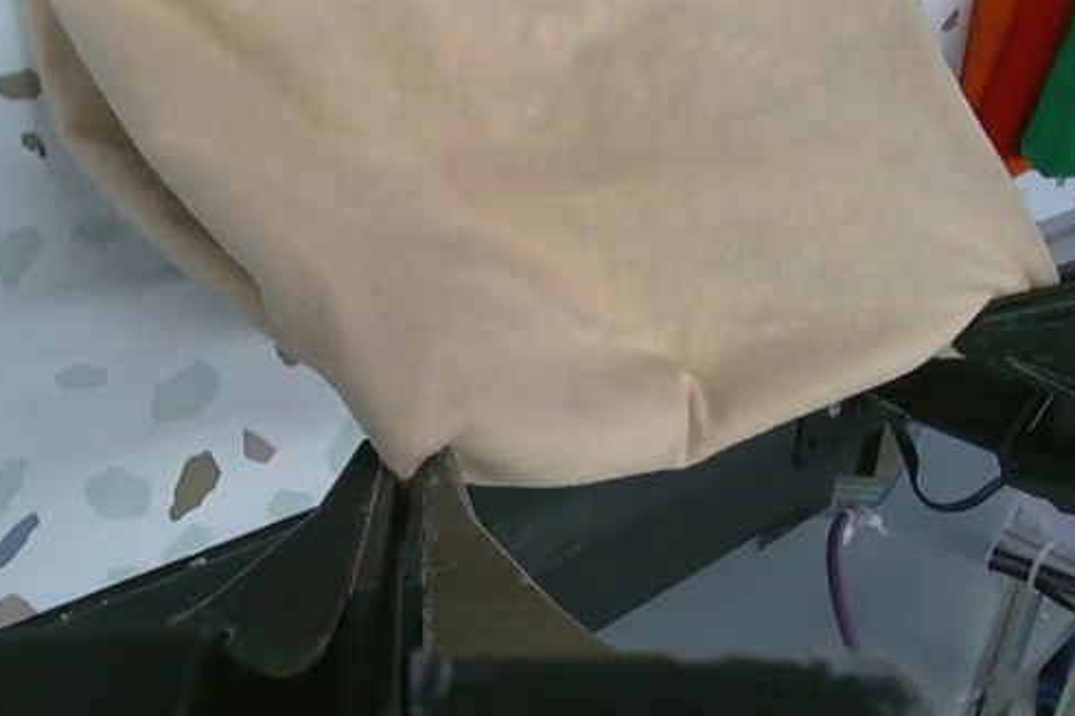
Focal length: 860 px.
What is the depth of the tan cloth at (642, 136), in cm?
21.8
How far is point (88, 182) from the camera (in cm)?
19.0
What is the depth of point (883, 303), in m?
0.22
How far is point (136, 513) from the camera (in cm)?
22.4
